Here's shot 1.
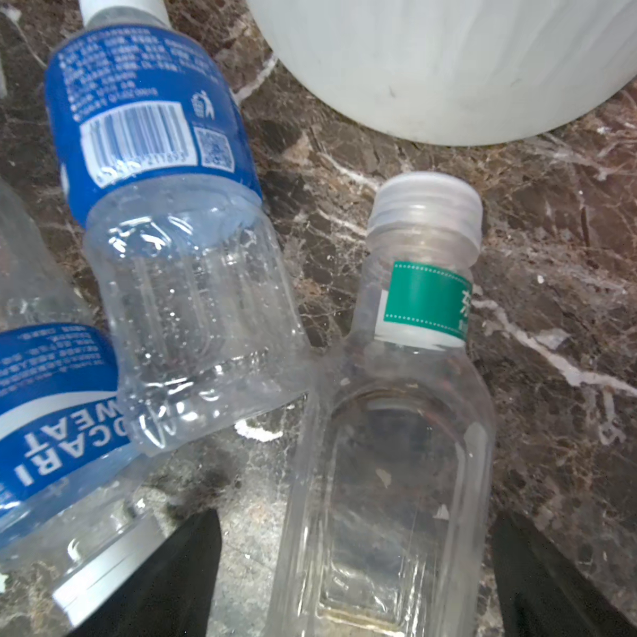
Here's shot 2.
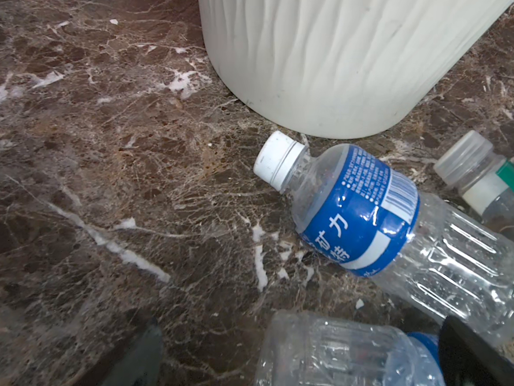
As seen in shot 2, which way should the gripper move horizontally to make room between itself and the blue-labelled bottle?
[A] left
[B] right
A
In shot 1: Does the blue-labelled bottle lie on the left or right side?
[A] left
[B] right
A
